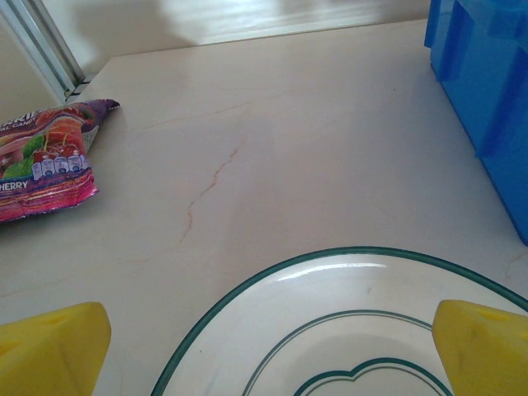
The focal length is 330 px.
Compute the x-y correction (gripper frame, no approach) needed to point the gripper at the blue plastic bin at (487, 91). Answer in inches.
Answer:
Right 5.0in, then up 1.8in
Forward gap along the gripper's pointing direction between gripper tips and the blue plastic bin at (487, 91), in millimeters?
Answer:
129mm
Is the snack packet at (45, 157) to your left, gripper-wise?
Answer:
Yep
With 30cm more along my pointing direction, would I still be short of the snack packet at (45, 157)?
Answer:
Nope
